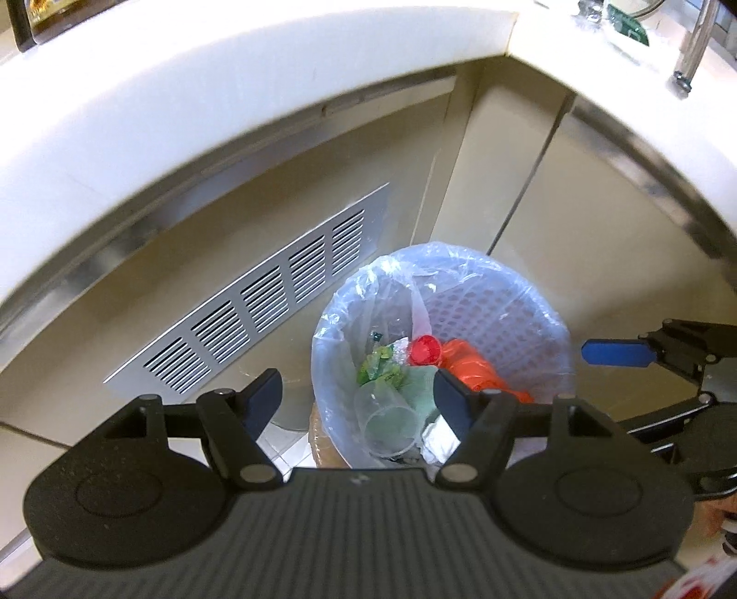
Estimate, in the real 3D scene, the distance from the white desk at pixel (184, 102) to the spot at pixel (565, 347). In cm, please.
About 34.2 cm

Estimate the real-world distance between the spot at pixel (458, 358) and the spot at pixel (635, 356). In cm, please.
About 20.5 cm

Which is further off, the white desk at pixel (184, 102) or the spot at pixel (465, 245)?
The spot at pixel (465, 245)

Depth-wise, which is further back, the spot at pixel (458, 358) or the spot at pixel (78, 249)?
The spot at pixel (458, 358)

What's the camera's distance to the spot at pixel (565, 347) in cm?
About 28.7 cm

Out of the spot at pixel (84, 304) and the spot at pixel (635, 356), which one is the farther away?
The spot at pixel (635, 356)

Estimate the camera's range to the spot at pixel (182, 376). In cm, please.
About 19.9 cm

